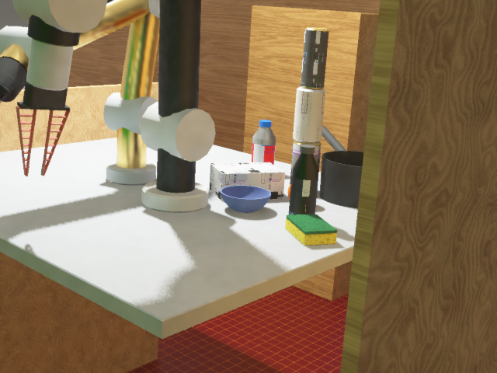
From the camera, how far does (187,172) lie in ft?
4.690

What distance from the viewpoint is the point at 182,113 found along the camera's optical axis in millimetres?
1376

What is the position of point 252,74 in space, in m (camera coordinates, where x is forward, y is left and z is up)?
(3.138, -0.019, 0.506)

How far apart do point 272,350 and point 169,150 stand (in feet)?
4.549

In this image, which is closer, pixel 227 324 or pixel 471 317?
pixel 471 317

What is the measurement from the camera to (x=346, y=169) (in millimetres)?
1512

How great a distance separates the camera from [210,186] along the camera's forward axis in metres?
1.590

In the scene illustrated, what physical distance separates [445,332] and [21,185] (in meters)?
1.022

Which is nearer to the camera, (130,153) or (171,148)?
(171,148)

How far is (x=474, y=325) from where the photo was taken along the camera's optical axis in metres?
0.954

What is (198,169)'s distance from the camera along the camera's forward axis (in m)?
1.781

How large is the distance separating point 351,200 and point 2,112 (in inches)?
37.21

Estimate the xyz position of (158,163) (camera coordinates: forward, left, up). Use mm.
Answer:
(1434, 186, 48)

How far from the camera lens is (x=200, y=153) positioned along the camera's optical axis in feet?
4.657

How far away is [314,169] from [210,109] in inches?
167.12

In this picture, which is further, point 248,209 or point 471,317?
point 248,209

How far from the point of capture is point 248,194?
4.937 ft
